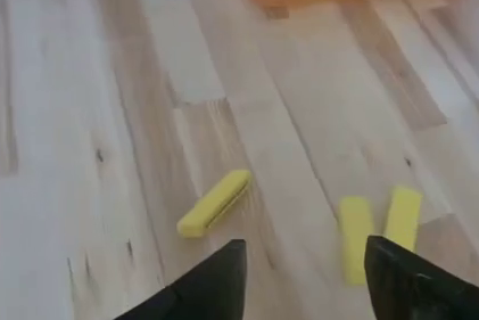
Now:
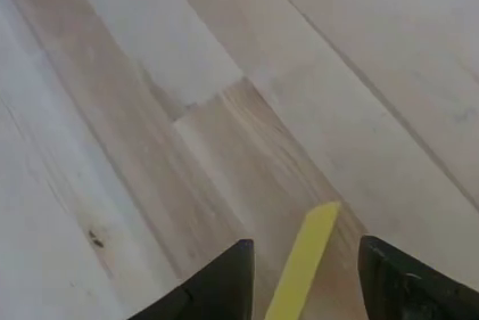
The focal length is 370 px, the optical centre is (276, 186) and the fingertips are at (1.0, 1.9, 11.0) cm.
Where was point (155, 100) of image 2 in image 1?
[167, 94]
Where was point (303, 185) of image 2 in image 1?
[235, 163]
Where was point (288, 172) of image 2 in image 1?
[229, 154]
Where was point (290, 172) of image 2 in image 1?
[230, 154]
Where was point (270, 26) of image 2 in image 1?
[250, 76]
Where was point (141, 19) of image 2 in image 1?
[176, 47]
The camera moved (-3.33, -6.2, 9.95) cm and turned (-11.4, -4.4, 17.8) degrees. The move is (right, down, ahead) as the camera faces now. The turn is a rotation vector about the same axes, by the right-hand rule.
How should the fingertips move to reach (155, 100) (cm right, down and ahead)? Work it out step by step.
Match in image 1: (167, 94)
Lens distortion: small
With the camera's turn undone = (167, 94) rotated by (11.4, 4.4, -17.8) degrees = (156, 51)
Disparity in y = 51 - 100 = -49 px
Pixels from centre = 51 - 186 = -135 px
Depth = (focal length · move down - pixels from centre · move ahead) / disparity = (370 · (-6.2) - (-135) · 9.95) / (-49) = (-2294 - (-1343.25)) / (-49) = -950.75 / (-49) = 19.4 cm
Right of the camera = (x - centre x) · depth / focal length = (155 - 276) · 19.4 / 370 = -6.3 cm
Down from the camera = (y - centre y) · depth / focal length = (100 - 186) · 19.4 / 370 = -4.5 cm
From the fingertips = (right, down, depth) - fingertips = (-6.3, -4.5, 19.4) - (1.0, 1.9, 11.0) = (-7.3, -6.4, 8.4) cm
Would closing now pinch that exact spot? no
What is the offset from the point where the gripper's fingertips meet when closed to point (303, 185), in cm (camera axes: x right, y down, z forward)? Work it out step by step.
Match in image 1: (235, 163)
Lens distortion: small
With the camera's turn undone = (235, 163) rotated by (11.4, 4.4, -17.8) degrees = (246, 98)
Disparity in y = 98 - 185 = -87 px
Pixels from centre = 98 - 186 = -88 px
Depth = (focal length · move down - pixels from centre · move ahead) / disparity = (370 · (-6.2) - (-88) · 9.95) / (-87) = (-2294 - (-875.6)) / (-87) = -1418.4 / (-87) = 16.3 cm
Right of the camera = (x - centre x) · depth / focal length = (303 - 276) · 16.3 / 370 = 1.2 cm
Down from the camera = (y - centre y) · depth / focal length = (185 - 186) · 16.3 / 370 = 0.0 cm
From the fingertips = (right, down, depth) - fingertips = (1.2, 0.0, 16.3) - (1.0, 1.9, 11.0) = (0.2, -1.9, 5.3) cm
Would closing now pinch that exact spot? no
